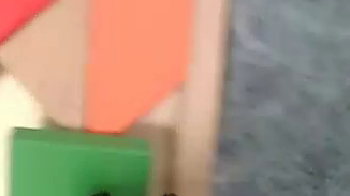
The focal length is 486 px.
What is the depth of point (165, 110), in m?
0.14
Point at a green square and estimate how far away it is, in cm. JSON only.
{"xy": [73, 186], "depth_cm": 13.2}
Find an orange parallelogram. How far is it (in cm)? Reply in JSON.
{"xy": [140, 48], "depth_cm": 13.7}
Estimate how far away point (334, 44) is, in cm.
15.0
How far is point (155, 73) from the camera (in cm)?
13.8
